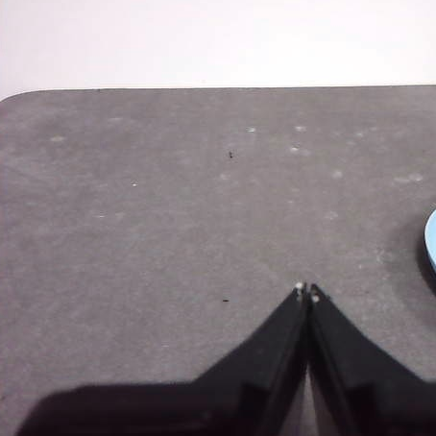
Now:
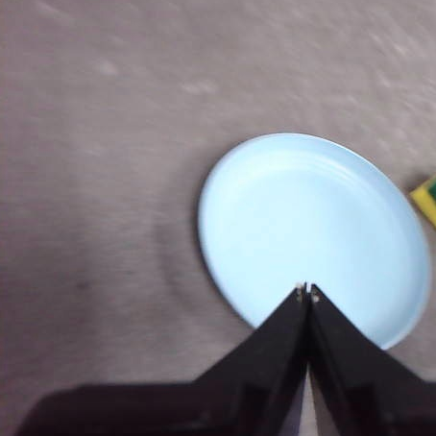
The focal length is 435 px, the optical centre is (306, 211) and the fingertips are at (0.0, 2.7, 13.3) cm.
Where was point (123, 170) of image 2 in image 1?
[355, 228]
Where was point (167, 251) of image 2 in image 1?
[399, 279]
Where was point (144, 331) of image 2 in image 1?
[385, 335]
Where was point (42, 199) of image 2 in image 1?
[296, 244]
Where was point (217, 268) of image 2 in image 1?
out of view
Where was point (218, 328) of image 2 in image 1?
out of view
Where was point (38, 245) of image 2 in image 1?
[293, 271]
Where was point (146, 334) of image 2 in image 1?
[387, 338]
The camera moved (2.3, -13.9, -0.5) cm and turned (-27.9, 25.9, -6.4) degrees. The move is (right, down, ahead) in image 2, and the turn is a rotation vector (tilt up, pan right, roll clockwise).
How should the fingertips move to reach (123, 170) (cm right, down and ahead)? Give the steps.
Same point in image 1: (355, 228)
Lens distortion: small
Corrected for the turn = (355, 228) rotated by (27.9, -25.9, 6.4) degrees = (153, -14)
Disparity in y = -14 - 170 = -184 px
Pixels from centre = -14 - 211 = -225 px
Depth = (focal length × move down - pixels from centre × move ahead) / disparity = (435 × (-13.9) - (-225) × (-0.5)) / (-184) = (-6046.5 - 112.5) / (-184) = -6159 / (-184) = 33.5 cm
Right of the camera = (x - centre x) × depth / focal length = (123 - 306) × 33.5 / 435 = -14.1 cm
Down from the camera = (y - centre y) × depth / focal length = (170 - 211) × 33.5 / 435 = -3.2 cm
From the fingertips = (right, down, depth) - fingertips = (-14.1, -3.2, 33.5) - (0.0, 2.7, 13.3) = (-14.1, -5.9, 20.2) cm
Would closing now pinch that exact spot? no
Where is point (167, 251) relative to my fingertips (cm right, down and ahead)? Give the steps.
Same point in image 1: (399, 279)
Lens distortion: small
Corrected for the turn = (399, 279) rotated by (27.9, -25.9, 6.4) degrees = (199, 56)
Disparity in y = 56 - 251 = -195 px
Pixels from centre = 56 - 211 = -155 px
Depth = (focal length × move down - pixels from centre × move ahead) / disparity = (435 × (-13.9) - (-155) × (-0.5)) / (-195) = (-6046.5 - 77.5) / (-195) = -6124 / (-195) = 31.4 cm
Right of the camera = (x - centre x) × depth / focal length = (167 - 306) × 31.4 / 435 = -10.0 cm
Down from the camera = (y - centre y) × depth / focal length = (251 - 211) × 31.4 / 435 = 2.9 cm
From the fingertips = (right, down, depth) - fingertips = (-10.0, 2.9, 31.4) - (0.0, 2.7, 13.3) = (-10.0, 0.2, 18.1) cm
Would closing now pinch that exact spot? no
